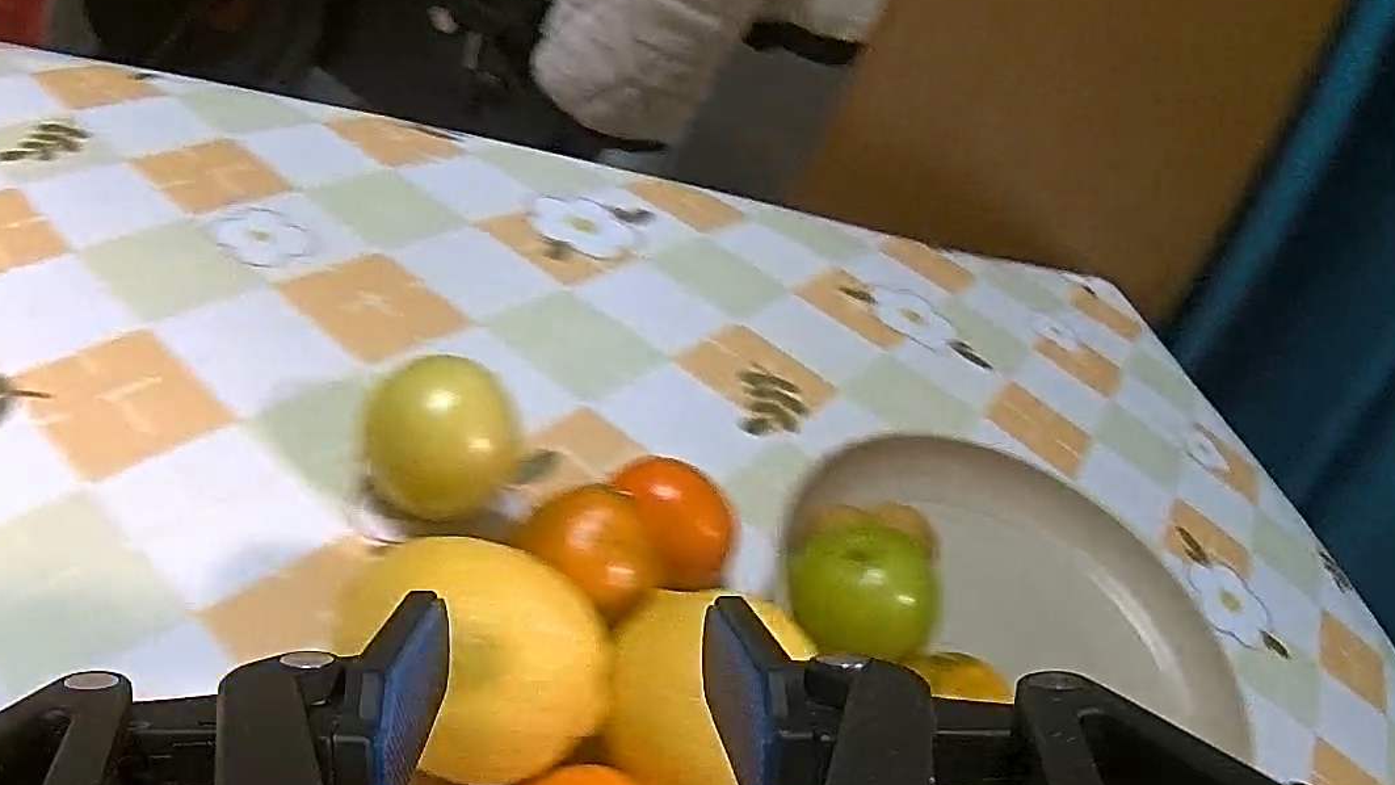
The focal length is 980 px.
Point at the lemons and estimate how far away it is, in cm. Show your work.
Position in the image: (517, 666)
Edge pixels: (400, 542), (562, 762)
Span in the image = sqrt((562 - 400)^2 + (762 - 542)^2) = 273 px
Physical span: about 6.2 cm
Depth = focal length * physical span / span in the image = 980 * 6.2 / 273 = 22.3 cm
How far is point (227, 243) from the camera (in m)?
0.37
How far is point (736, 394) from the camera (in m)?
0.40
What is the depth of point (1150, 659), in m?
0.32
